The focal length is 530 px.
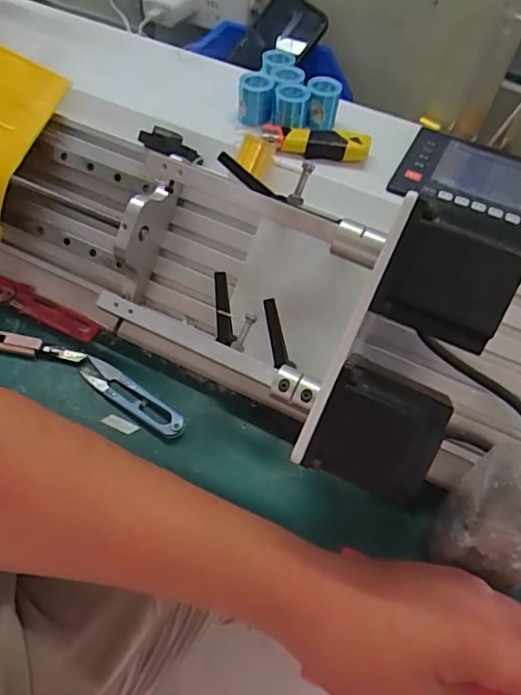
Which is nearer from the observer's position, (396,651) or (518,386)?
(396,651)

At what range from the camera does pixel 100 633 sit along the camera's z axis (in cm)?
43.5

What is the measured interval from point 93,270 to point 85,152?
0.293 feet

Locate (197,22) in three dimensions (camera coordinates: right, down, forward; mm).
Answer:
(-82, -425, 695)

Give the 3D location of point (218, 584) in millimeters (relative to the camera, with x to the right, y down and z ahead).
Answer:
(-21, 118, 262)

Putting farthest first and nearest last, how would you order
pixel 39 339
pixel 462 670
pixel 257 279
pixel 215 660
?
1. pixel 215 660
2. pixel 39 339
3. pixel 257 279
4. pixel 462 670

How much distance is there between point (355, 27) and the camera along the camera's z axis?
0.616 m

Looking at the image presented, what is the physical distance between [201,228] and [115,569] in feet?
0.774

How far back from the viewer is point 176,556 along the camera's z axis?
0.262 metres

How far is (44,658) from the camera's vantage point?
420mm

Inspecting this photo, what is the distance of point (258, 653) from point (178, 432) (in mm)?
710

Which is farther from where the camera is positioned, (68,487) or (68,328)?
(68,328)

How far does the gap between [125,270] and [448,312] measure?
9.70 inches

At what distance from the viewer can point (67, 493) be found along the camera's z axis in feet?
0.845

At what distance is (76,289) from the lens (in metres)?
0.433

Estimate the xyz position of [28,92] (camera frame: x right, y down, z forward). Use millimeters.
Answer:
(-174, -191, 398)

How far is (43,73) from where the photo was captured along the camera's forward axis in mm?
408

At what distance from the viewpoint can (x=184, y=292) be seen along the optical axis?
1.299 ft

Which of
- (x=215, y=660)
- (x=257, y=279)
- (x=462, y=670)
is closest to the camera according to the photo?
(x=462, y=670)

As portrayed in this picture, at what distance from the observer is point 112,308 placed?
30.1 cm

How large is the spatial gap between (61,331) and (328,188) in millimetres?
241

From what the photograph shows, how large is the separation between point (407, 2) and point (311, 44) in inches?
4.44

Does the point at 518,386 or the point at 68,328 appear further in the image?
the point at 68,328
